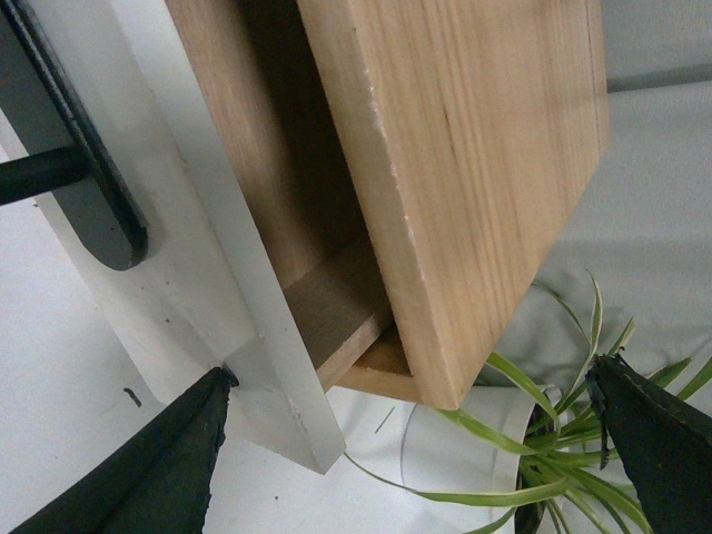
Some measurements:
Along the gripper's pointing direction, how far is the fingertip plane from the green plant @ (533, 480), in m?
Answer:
Approx. 0.166 m.
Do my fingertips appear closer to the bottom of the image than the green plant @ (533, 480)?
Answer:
No.
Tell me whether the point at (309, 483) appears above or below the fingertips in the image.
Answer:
In the image, the point at (309, 483) is below the fingertips.
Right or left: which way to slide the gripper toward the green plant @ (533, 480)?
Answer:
I'm going with right.
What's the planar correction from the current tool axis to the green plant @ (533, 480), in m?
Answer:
Shift 0.146 m to the right and 0.280 m down.
